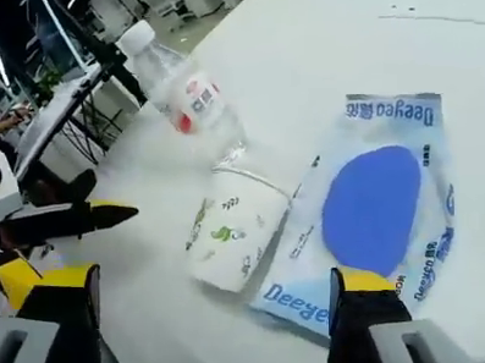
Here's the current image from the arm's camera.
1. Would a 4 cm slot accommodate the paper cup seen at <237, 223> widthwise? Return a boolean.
False
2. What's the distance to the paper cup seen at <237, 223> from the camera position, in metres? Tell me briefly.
The camera is separated from the paper cup seen at <237, 223> by 0.168 m.
